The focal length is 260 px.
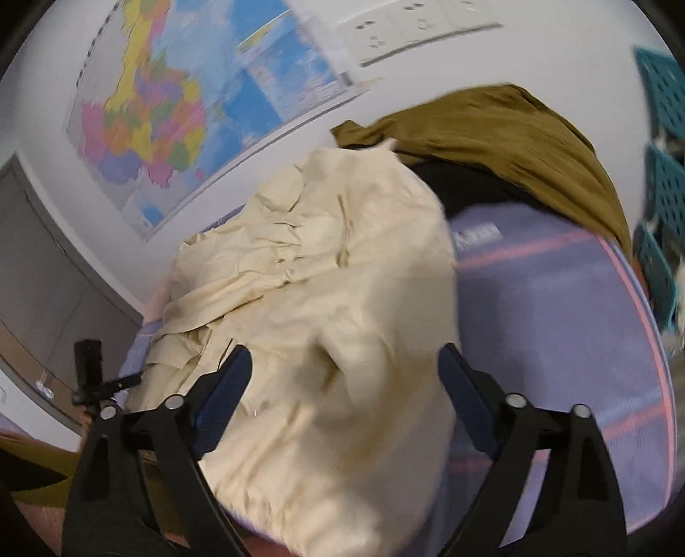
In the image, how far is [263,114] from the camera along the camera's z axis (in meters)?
0.390

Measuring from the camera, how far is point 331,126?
1.293ft

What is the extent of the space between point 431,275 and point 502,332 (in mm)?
63

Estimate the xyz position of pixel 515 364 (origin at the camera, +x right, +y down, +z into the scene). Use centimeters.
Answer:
(10.1, 5.2, 12.4)

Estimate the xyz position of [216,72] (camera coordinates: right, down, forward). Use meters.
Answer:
(-0.229, -0.367, 0.326)

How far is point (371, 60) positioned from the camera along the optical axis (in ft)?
0.945

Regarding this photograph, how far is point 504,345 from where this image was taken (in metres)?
0.137

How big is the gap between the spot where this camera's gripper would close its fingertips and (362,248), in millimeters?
108

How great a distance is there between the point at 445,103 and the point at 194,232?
0.698m

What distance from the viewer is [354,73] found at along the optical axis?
0.312 metres

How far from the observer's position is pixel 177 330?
1.001ft

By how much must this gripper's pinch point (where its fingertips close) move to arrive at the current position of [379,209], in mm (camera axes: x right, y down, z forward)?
(30, -95, 94)

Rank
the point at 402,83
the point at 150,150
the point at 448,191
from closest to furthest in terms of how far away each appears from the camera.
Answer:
the point at 448,191 < the point at 402,83 < the point at 150,150

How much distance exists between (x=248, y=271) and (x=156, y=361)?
0.180m

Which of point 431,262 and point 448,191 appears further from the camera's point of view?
point 448,191

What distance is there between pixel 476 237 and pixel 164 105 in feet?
2.035

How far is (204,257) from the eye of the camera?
40.8cm

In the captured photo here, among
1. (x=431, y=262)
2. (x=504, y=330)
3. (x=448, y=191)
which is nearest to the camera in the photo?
(x=504, y=330)

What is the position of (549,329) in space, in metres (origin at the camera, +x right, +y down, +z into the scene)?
(0.126, 0.032, 0.123)

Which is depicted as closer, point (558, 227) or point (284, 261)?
point (558, 227)

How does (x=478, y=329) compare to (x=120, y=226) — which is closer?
(x=478, y=329)

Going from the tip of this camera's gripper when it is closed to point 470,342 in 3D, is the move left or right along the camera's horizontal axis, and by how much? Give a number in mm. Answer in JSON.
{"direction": "right", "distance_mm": 80}

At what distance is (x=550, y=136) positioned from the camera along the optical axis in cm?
17.7

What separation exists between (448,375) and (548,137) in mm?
258

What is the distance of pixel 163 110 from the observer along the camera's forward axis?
1.258 ft

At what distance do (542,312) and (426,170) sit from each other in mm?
181

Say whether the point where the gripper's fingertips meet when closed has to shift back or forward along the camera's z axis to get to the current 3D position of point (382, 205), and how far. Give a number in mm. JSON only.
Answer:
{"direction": "forward", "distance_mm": 93}
